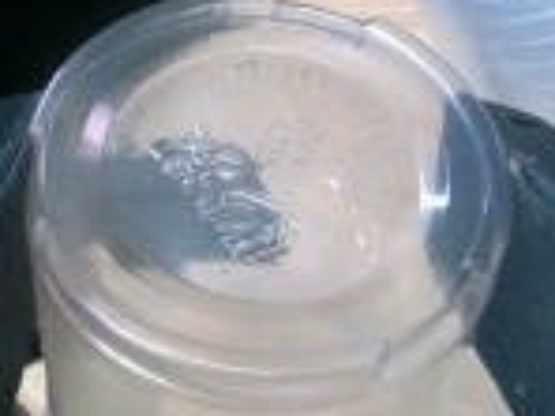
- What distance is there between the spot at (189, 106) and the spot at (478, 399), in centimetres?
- Roughly 22.9cm in a straight line.
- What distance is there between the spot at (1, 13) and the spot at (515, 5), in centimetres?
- Roughly 113.3cm in a straight line.
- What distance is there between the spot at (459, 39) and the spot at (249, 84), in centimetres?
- Roughly 8.5cm in a straight line.
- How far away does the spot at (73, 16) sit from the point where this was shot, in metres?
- Depth: 1.227m.
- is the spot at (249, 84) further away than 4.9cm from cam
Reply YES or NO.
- YES
